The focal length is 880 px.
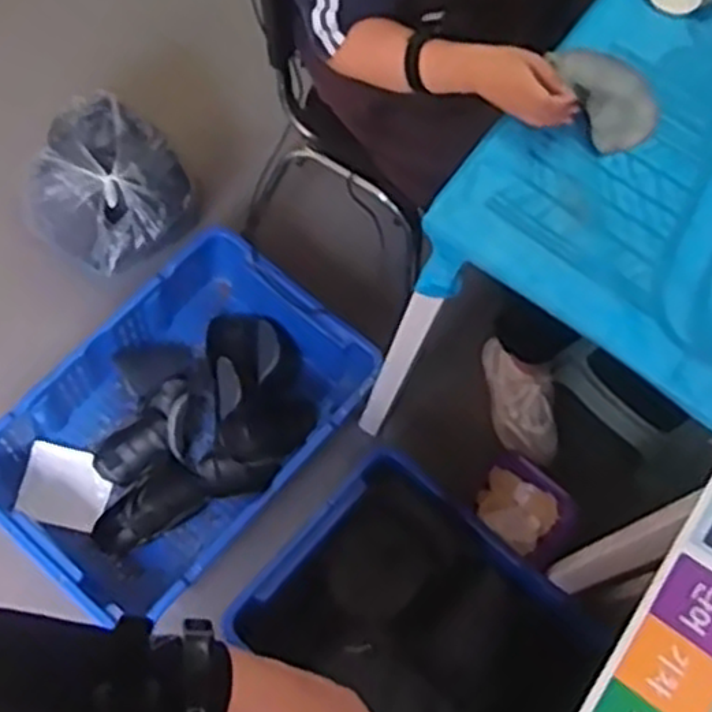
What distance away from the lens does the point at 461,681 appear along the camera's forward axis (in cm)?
153.5

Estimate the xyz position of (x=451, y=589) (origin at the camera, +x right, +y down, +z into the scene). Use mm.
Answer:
(156, 392, 1511)

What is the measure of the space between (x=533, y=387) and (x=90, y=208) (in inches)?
35.79

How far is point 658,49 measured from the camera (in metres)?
1.19

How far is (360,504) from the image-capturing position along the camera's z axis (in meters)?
1.54

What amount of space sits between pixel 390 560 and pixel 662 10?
3.048 ft

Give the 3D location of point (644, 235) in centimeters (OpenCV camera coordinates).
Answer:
(33.3, -14.1, 108.1)

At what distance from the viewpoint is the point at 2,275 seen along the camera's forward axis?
1765mm

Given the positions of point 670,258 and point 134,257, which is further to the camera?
point 134,257

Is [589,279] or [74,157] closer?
[589,279]

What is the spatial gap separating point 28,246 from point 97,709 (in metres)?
1.43

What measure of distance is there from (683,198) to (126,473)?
106.6 centimetres

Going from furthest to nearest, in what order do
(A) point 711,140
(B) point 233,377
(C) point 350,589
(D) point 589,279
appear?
1. (B) point 233,377
2. (C) point 350,589
3. (A) point 711,140
4. (D) point 589,279

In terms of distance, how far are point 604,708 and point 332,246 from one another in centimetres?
121.6

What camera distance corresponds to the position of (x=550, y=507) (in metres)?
1.69

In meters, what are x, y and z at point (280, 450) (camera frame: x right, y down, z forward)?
(-0.147, 0.182, 1.693)

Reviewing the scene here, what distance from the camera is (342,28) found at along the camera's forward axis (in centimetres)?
118.4

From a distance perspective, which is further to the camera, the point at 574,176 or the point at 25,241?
the point at 25,241

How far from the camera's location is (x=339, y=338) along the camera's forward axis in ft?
5.59

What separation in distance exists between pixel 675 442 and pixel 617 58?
77.1 centimetres

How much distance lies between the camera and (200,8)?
6.851ft

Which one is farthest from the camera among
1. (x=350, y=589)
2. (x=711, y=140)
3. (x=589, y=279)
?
(x=350, y=589)

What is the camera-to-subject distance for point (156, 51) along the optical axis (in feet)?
6.99
